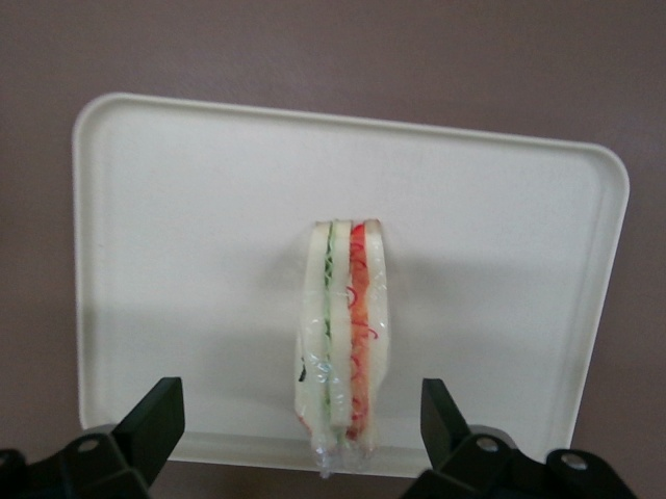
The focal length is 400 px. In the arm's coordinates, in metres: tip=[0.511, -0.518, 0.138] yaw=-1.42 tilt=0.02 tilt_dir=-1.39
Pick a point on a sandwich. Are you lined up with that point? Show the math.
Sandwich: at (342, 348)
Where the gripper would land: (312, 319)
Gap right in the picture ≈ 0.018 m
Gap up in the picture ≈ -0.017 m
Picture right, in the arm's axes = (cos(yaw), sin(yaw)) = (cos(-1.42), sin(-1.42)) = (0.150, -0.989)
Picture up, in the arm's axes = (-sin(yaw), cos(yaw)) = (0.989, 0.150)
Move = gap right × picture right + gap up × picture up = 0.018 × (0.150, -0.989) + (-0.017) × (0.989, 0.150) = (-0.014, -0.020) m
New position = tip + move = (0.511, -0.518) + (-0.014, -0.020) = (0.497, -0.538) m
Length of the move = √((-0.014)² + (-0.020)²) = 0.024 m
Lined up (within 0.02 m)? 0.024 ≥ 0.02, so no
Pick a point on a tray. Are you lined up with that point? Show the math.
Tray: at (188, 239)
Where the gripper would land: (312, 319)
Gap right in the picture ≈ -0.089 m
Gap up in the picture ≈ 0.043 m
Picture right, in the arm's axes = (cos(yaw), sin(yaw)) = (cos(-1.42), sin(-1.42)) = (0.150, -0.989)
Picture up, in the arm's axes = (-sin(yaw), cos(yaw)) = (0.989, 0.150)
Move = gap right × picture right + gap up × picture up = -0.089 × (0.150, -0.989) + 0.043 × (0.989, 0.150) = (0.029, 0.094) m
New position = tip + move = (0.511, -0.518) + (0.029, 0.094) = (0.540, -0.424) m
Length of the move = √(0.029² + 0.094²) = 0.098 m
Lined up (within 0.02 m)? 0.098 ≥ 0.02, so no
